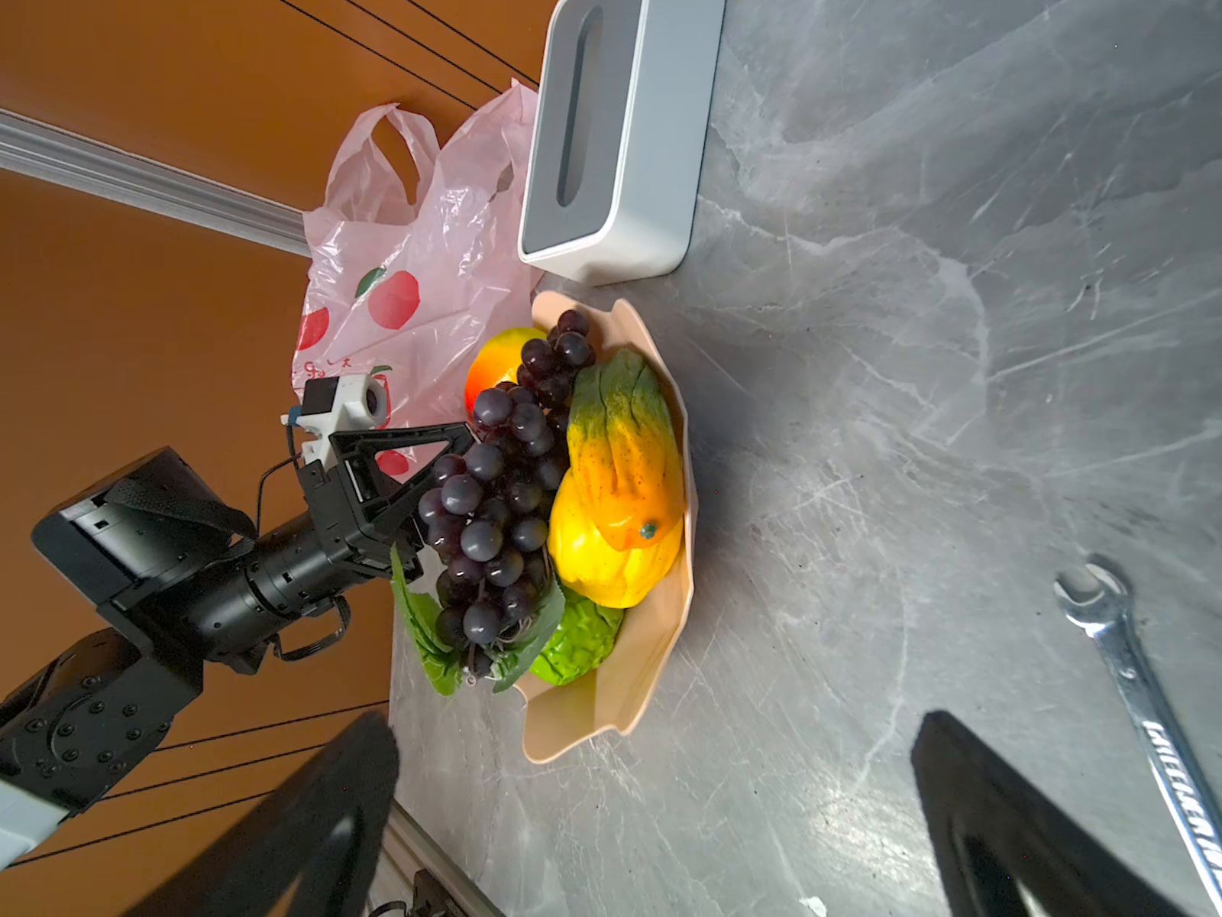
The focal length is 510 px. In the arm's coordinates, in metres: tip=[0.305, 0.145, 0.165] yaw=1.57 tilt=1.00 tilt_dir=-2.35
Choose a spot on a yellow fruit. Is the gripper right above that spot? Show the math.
Yellow fruit: at (603, 555)
Going straight down, the gripper lands at: (963, 641)
Offset right in the image ≈ -0.109 m
Offset up in the image ≈ 0.029 m
Image right, in the arm's axes = (cos(yaw), sin(yaw)) = (cos(1.57), sin(1.57)) = (0.001, 1.000)
Image up, in the arm's axes = (-sin(yaw), cos(yaw)) = (-1.000, 0.001)
Move = offset right · image right + offset up · image up = -0.109 · (0.001, 1.000) + 0.029 · (-1.000, 0.001) = (-0.029, -0.109) m
Target = tip + move = (0.305, 0.145) + (-0.029, -0.109) = (0.276, 0.036) m
Distance to move = √((-0.029)² + (-0.109)²) = 0.113 m
Lined up (within 0.02 m)? 0.113 ≥ 0.02, so no
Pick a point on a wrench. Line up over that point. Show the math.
Wrench: at (1161, 731)
Going straight down, the gripper lands at: (963, 641)
Offset right in the image ≈ 0.054 m
Offset up in the image ≈ -0.017 m
Image right, in the arm's axes = (cos(yaw), sin(yaw)) = (cos(1.57), sin(1.57)) = (0.001, 1.000)
Image up, in the arm's axes = (-sin(yaw), cos(yaw)) = (-1.000, 0.001)
Move = offset right · image right + offset up · image up = 0.054 · (0.001, 1.000) + (-0.017) · (-1.000, 0.001) = (0.017, 0.054) m
Target = tip + move = (0.305, 0.145) + (0.017, 0.054) = (0.322, 0.199) m
Distance to move = √(0.017² + 0.054²) = 0.057 m
Lined up before moving (within 0.02 m)? 0.057 ≥ 0.02, so no
